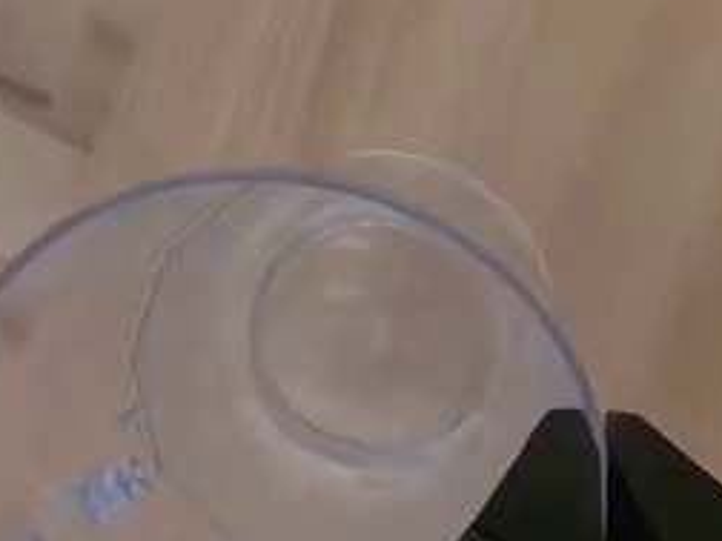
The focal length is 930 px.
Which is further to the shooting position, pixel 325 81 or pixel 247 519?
pixel 325 81

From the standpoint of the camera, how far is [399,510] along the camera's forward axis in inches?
6.76

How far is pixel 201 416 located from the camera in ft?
0.58

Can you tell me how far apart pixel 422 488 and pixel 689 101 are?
0.11 m

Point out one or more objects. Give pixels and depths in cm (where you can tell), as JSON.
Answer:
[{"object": "clear cup", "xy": [259, 413]}, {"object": "shelf", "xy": [560, 141], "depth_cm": 22.6}]

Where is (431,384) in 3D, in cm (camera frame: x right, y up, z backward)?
(1.4, -2.2, -18.2)

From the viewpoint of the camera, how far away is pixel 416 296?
0.18m

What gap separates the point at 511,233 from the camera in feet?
0.75

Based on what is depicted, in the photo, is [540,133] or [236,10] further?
[236,10]

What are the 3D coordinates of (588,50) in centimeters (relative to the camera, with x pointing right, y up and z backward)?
(5.6, 5.4, -22.4)

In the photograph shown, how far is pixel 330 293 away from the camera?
184 mm

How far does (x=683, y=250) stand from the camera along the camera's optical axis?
21.5 cm

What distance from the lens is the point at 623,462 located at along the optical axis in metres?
0.09

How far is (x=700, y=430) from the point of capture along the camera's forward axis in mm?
212

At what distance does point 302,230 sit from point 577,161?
7.9cm

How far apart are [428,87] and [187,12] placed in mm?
69

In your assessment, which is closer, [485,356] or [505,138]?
[485,356]

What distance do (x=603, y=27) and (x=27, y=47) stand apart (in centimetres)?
19.4
